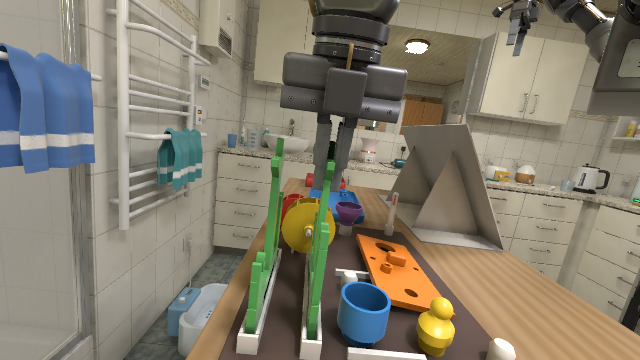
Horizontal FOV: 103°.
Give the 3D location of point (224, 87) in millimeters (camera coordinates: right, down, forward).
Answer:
(-679, -658, 1837)

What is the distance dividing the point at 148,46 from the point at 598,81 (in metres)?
1.367

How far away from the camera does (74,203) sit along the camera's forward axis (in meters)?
0.798

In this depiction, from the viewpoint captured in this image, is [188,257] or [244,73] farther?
[244,73]

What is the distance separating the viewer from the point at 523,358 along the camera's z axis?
281 mm

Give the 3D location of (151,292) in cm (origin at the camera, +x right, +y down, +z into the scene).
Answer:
(-81.4, 54.4, 124.8)

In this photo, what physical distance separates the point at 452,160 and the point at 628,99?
38.2 cm

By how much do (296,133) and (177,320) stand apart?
1617 millimetres

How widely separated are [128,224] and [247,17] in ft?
6.338

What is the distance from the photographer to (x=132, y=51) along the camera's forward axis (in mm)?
924

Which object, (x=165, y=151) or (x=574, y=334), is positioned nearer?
(x=574, y=334)

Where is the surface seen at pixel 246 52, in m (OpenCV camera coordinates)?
(-0.623, -1.081, 2.190)

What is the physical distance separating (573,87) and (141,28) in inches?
115.18

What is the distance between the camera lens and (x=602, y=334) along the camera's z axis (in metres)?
0.340

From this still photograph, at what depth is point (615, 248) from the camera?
1734mm

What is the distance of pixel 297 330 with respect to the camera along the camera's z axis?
266 mm

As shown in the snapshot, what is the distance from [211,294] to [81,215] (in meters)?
0.813

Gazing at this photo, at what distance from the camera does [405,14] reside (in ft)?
7.051

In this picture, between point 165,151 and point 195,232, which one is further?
point 195,232

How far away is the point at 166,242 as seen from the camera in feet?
4.356

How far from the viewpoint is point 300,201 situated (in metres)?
0.454

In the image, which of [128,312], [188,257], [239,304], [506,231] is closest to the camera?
[239,304]

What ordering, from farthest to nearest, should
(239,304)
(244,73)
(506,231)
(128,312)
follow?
(244,73)
(506,231)
(128,312)
(239,304)
